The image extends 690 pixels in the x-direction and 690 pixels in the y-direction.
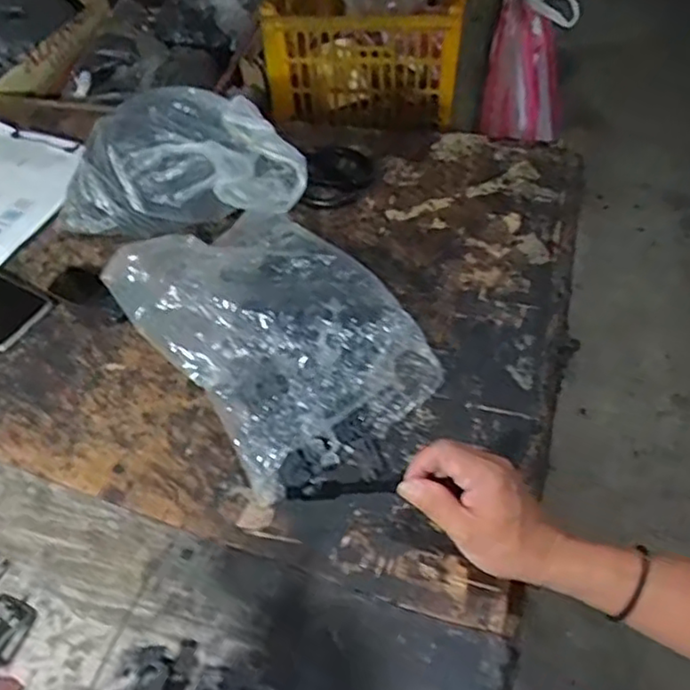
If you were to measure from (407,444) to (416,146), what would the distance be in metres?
0.43

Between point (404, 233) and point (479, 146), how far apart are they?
17.2 cm

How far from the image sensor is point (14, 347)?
0.70 metres

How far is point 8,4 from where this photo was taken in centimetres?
121.1

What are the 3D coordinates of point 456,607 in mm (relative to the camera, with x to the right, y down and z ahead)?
(82, 194, 489)

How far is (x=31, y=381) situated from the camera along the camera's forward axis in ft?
2.18

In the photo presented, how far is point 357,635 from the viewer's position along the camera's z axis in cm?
48.1

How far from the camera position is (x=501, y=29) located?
835 mm

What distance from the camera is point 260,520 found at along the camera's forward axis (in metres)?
0.55

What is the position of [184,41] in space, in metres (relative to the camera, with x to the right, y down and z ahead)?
(-0.297, -0.563, 1.227)

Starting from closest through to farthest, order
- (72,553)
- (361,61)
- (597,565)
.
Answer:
1. (597,565)
2. (72,553)
3. (361,61)

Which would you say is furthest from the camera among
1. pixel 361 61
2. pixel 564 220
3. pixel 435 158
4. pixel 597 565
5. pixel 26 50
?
pixel 26 50

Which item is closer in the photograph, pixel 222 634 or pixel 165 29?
pixel 222 634

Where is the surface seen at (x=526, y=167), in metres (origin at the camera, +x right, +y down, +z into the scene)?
(0.213, -0.208, 0.777)

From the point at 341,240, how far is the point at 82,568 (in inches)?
16.61

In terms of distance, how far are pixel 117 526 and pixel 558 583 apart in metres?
0.35

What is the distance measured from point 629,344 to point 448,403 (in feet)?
3.56

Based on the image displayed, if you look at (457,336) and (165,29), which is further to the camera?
(165,29)

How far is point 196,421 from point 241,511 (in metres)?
0.11

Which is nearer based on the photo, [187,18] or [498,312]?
[498,312]

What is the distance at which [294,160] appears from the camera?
67.5 centimetres

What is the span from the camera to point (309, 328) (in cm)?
60.0

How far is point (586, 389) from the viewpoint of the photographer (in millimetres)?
1483
